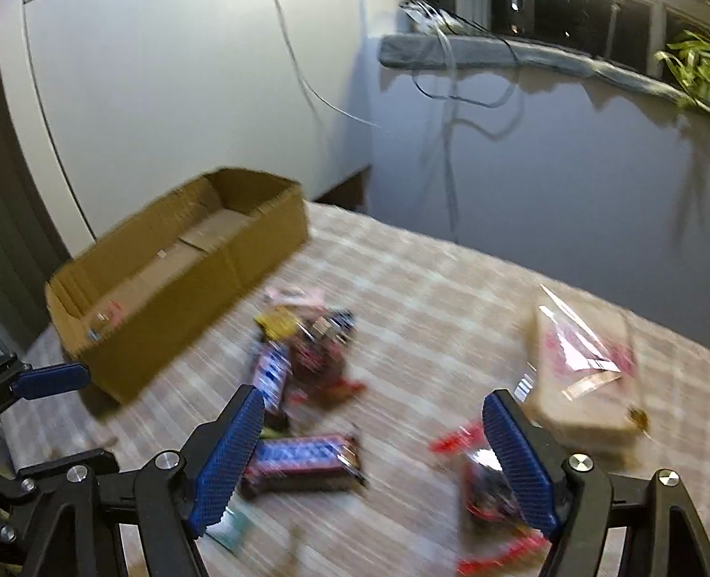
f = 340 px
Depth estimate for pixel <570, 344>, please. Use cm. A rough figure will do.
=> Approx. 18 cm
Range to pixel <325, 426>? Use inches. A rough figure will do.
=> Approx. 8 in
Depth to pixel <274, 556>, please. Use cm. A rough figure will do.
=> Approx. 14 cm
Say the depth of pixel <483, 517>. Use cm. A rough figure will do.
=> Approx. 13 cm
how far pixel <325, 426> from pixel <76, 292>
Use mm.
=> Approx. 312 mm
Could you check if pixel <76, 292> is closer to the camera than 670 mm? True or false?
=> True
